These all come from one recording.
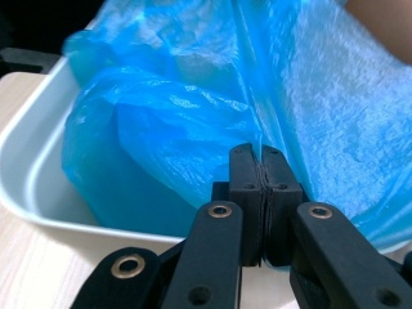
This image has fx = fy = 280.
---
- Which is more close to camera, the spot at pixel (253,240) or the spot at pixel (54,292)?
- The spot at pixel (253,240).
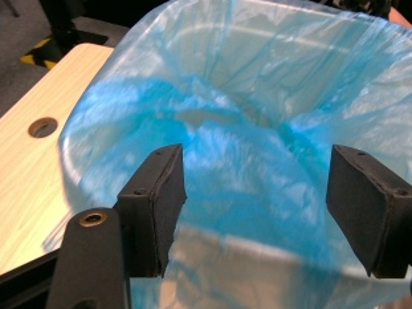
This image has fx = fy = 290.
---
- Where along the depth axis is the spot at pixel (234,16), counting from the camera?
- 21 centimeters.
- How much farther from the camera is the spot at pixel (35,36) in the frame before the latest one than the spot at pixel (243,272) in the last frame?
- 139 centimeters.
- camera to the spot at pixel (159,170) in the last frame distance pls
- 9 centimeters.
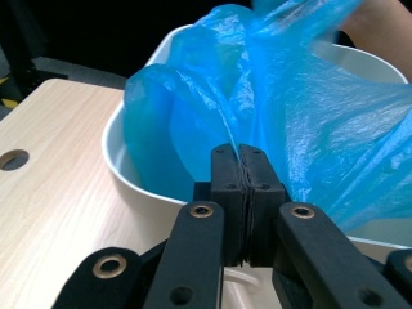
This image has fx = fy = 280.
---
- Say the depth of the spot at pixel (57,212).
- 43 centimeters.
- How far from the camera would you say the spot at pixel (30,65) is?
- 153 centimeters.
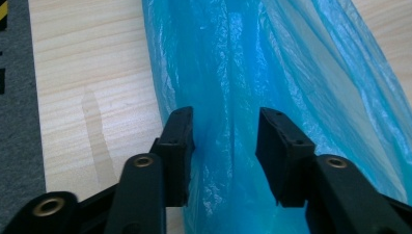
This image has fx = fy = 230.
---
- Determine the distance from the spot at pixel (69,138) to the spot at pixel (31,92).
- 94 centimeters.
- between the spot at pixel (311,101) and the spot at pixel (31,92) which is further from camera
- The spot at pixel (31,92).
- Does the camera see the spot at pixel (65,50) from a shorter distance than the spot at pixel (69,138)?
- No.
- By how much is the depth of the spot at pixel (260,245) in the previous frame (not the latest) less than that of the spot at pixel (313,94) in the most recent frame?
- 7 centimeters.
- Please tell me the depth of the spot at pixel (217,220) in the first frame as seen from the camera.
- 7 centimeters.
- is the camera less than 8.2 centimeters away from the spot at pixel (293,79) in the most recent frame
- No.
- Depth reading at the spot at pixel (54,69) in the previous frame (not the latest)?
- 167 centimeters.
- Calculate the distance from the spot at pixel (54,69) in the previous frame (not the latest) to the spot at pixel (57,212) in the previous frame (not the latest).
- 153 centimeters.
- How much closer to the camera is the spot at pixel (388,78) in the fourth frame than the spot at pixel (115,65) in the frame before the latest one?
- 136 centimeters.
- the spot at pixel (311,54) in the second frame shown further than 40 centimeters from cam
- No.
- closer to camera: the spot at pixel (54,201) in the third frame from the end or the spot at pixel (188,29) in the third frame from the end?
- The spot at pixel (188,29) in the third frame from the end.
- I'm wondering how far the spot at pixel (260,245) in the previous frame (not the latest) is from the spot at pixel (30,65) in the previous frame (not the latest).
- 182 centimeters.
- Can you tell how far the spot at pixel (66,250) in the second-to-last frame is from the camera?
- 39 centimeters.
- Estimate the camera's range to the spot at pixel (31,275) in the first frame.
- 37 centimeters.
